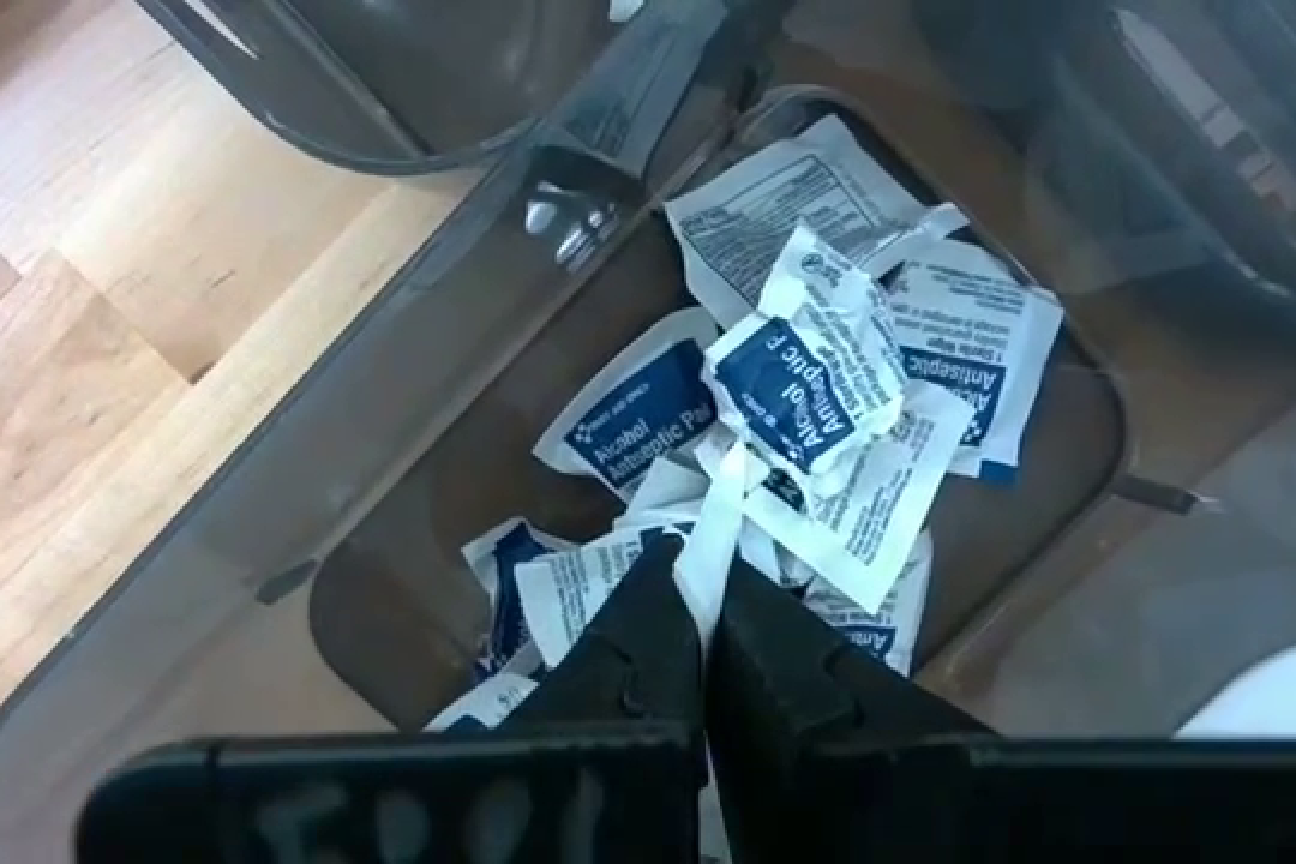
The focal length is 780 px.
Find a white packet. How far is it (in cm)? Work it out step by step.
Pixel: (637, 416)
Edge pixels: (579, 474), (713, 340)
Size in the image = √((713 − 579)² + (474 − 340)²) = 190 px
Real size ≈ 4.2 cm
Depth = focal length × real size / size in the image = 780 × 4.2 / 190 = 17.2 cm
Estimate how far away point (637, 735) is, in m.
0.04
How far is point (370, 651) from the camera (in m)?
0.18
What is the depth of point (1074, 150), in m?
0.18
